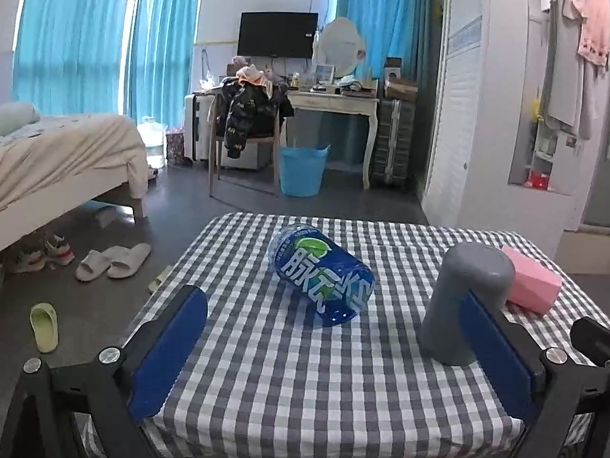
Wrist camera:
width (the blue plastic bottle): 5.9 centimeters
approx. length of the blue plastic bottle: 12.3 centimeters
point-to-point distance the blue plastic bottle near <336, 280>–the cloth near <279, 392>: 11.1 centimeters
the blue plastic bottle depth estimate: 27.8 centimeters
